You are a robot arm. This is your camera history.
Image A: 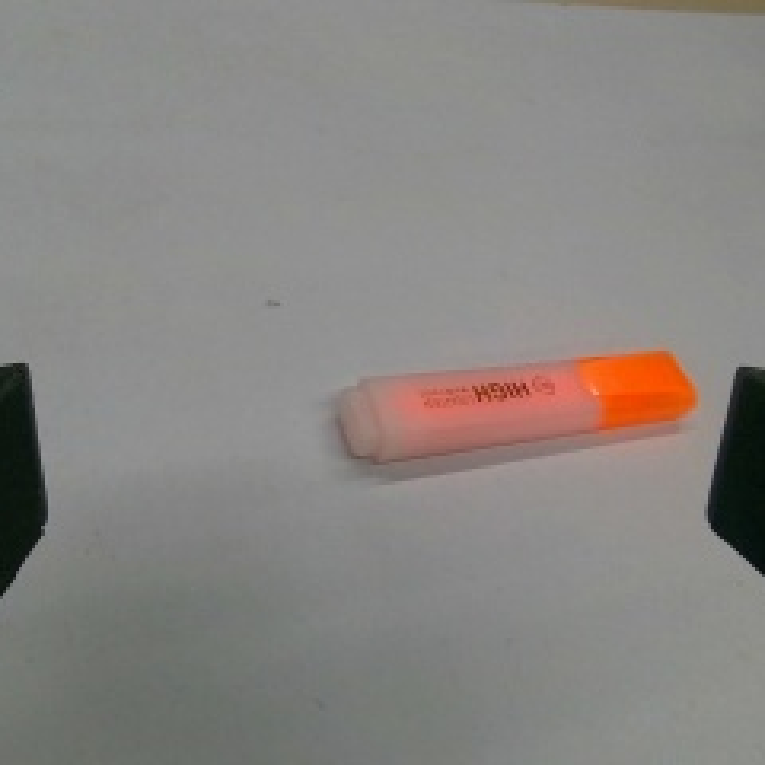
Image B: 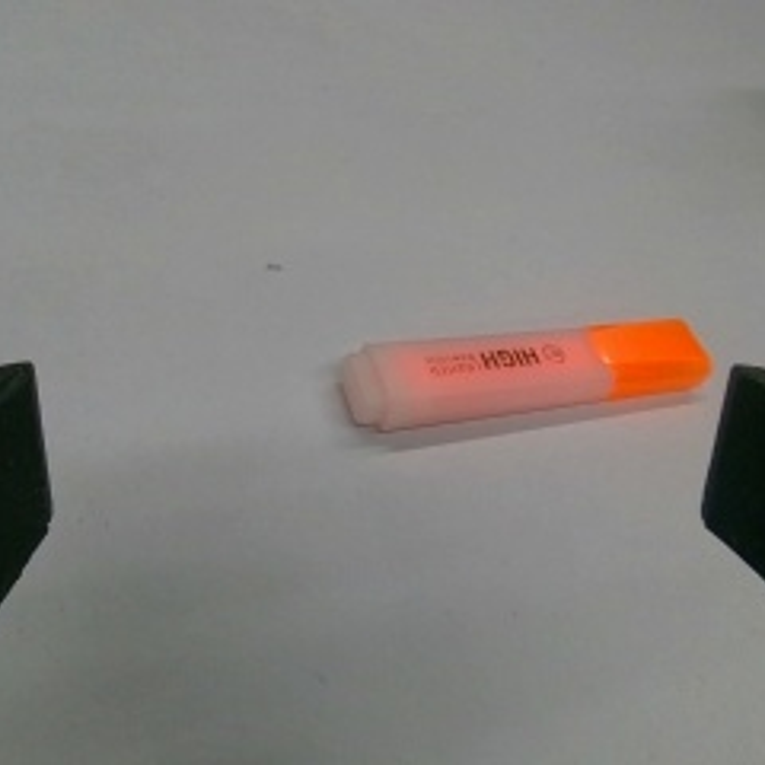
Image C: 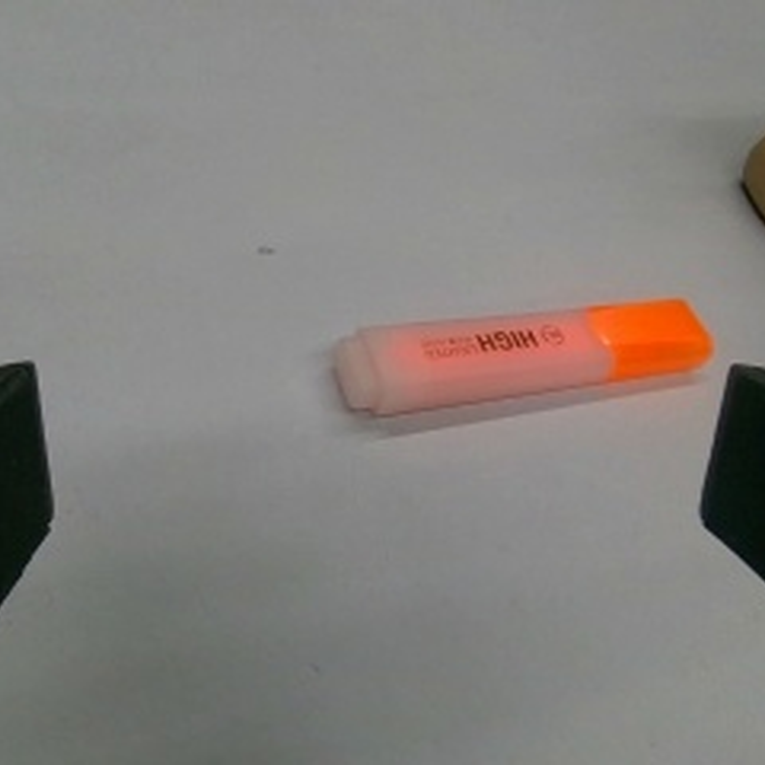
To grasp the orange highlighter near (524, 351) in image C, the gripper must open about 2.3 centimetres.
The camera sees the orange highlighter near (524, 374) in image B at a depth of 20.1 centimetres.
